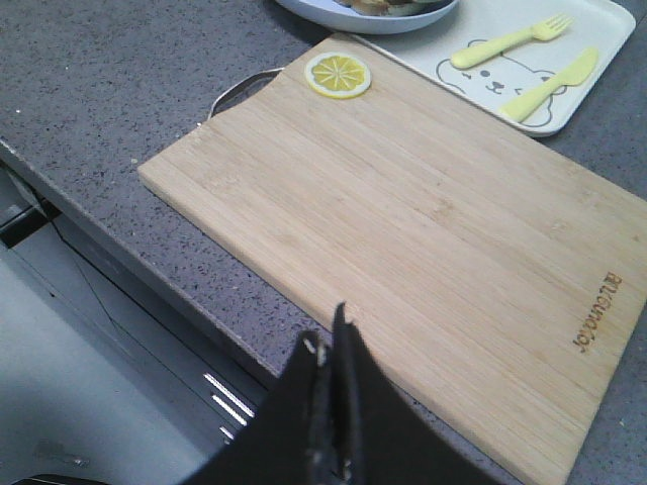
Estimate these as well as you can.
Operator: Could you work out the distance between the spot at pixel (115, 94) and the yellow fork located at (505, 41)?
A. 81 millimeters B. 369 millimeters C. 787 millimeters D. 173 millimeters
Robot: B.
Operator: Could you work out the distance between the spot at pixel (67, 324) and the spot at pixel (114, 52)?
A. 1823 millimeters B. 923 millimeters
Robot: B.
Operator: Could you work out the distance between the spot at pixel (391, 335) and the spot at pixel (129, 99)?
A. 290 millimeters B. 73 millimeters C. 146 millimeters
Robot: A.
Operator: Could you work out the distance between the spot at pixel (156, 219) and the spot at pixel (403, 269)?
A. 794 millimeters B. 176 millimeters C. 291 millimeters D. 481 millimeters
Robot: B.
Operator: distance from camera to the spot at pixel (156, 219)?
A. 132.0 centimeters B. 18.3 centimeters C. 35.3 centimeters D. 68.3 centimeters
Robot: C.
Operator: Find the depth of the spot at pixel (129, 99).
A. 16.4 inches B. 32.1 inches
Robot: A.
